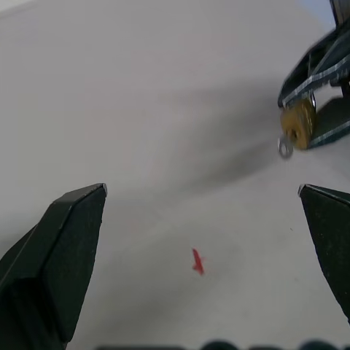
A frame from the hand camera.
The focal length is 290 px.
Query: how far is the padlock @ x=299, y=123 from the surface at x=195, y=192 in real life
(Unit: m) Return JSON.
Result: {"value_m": 0.087}
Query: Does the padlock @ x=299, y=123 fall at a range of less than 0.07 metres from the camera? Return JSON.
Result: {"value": false}
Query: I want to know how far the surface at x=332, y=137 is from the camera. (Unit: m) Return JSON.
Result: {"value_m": 0.148}
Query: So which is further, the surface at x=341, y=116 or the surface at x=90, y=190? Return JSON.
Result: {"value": "surface at x=341, y=116"}
